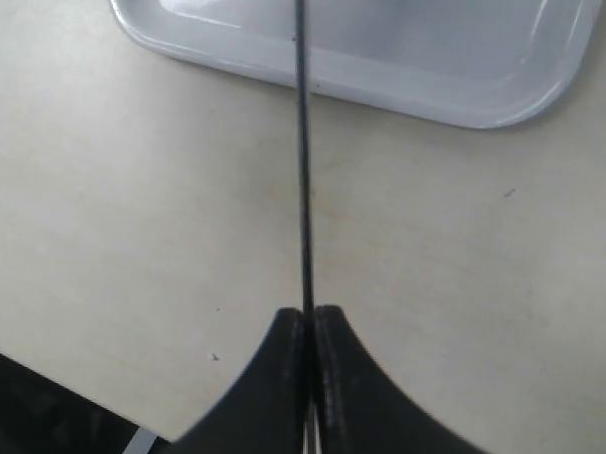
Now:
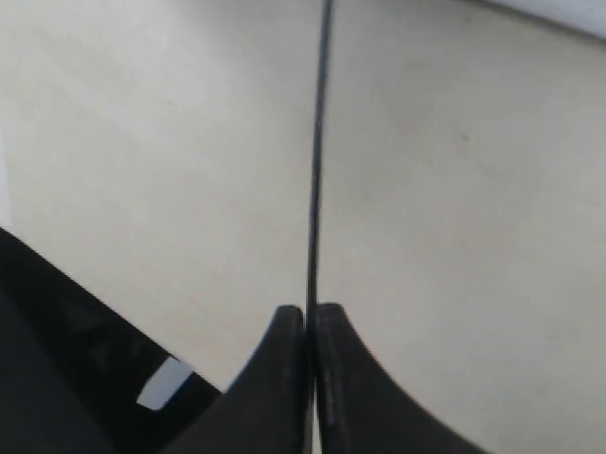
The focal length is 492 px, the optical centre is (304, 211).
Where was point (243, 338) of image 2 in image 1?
[172, 406]
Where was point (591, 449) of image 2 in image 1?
hidden
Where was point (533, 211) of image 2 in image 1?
[364, 263]
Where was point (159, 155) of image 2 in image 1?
[82, 266]
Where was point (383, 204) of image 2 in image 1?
[261, 275]
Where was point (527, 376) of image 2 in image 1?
hidden
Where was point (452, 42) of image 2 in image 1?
[286, 151]
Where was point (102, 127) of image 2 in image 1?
[32, 250]
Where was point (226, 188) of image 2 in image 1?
[140, 283]
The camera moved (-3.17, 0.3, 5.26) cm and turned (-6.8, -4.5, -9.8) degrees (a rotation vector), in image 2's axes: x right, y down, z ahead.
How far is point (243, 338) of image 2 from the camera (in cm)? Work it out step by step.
Match in image 1: (172, 406)
Lens distortion: small
With the camera's turn undone = (172, 406) rotated by (6.8, 4.5, 9.8) degrees = (192, 318)
Shift in x = 192 - 243 = -51 px
Pixels from centre = 192 - 304 = -112 px
Depth = (focal length * move right - pixels from centre * move ahead) / shift = (492 * (-3.17) - (-112) * 5.26) / (-51) = (-1559.64 - (-589.12)) / (-51) = -970.52 / (-51) = 19.0 cm
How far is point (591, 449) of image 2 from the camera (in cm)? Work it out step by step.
Match in image 1: hidden, so can't triangulate
Depth by eye: about 15.6 cm
